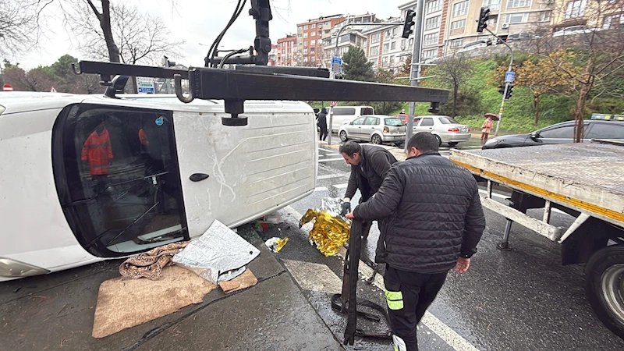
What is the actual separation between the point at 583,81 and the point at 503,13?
43155 mm

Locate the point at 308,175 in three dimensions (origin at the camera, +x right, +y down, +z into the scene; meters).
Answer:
(-0.05, -0.01, 4.09)

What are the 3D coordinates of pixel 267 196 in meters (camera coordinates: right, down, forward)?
(-0.57, 0.28, 3.53)

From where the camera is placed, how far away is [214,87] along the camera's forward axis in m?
1.27

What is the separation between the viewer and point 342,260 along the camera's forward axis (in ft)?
11.3

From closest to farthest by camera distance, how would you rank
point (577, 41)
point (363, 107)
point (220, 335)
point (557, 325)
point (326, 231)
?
point (220, 335) < point (557, 325) < point (326, 231) < point (577, 41) < point (363, 107)

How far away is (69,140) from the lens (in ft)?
7.12

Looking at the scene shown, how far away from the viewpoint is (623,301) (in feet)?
7.43

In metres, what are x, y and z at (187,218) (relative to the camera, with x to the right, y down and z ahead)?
(-1.26, 0.44, 2.79)

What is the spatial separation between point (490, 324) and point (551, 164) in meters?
2.03

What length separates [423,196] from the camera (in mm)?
1793

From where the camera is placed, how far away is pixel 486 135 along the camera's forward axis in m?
13.8

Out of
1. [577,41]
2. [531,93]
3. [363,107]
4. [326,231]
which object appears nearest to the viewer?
[326,231]

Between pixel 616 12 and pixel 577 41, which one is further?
pixel 577 41

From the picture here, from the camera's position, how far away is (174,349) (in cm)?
179

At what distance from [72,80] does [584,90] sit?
136ft

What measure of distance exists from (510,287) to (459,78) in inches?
969

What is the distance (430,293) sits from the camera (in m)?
2.02

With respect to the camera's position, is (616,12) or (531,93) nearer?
(616,12)

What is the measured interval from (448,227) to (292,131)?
93.9 inches

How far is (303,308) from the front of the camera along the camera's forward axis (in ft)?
7.29

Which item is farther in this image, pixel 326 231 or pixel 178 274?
pixel 326 231

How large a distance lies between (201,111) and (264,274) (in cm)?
170
